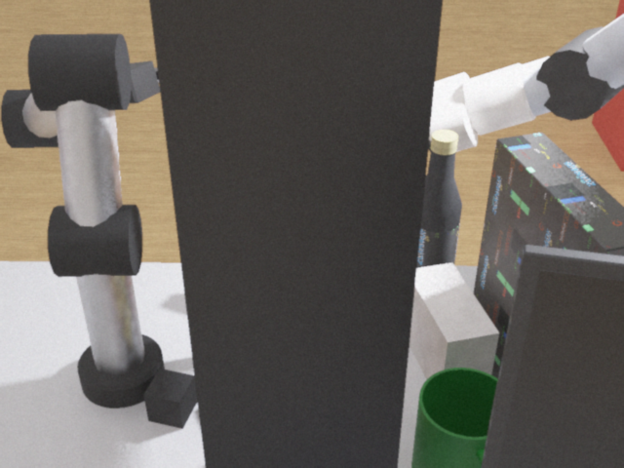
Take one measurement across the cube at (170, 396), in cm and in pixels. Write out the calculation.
Real size ≈ 5.8 cm
Endpoints: (164, 424), (176, 371)
Size in the image = √((176 − 164)² + (424 − 371)²) = 54 px
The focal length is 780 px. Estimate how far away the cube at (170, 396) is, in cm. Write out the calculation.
Distance = focal length × real size ÷ size in the image = 780 × 5.8 ÷ 54 = 83.8 cm
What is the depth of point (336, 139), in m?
0.458
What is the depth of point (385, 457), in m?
0.631
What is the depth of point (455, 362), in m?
0.843
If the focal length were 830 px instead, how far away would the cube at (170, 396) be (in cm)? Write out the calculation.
Distance = focal length × real size ÷ size in the image = 830 × 5.8 ÷ 54 = 89.1 cm
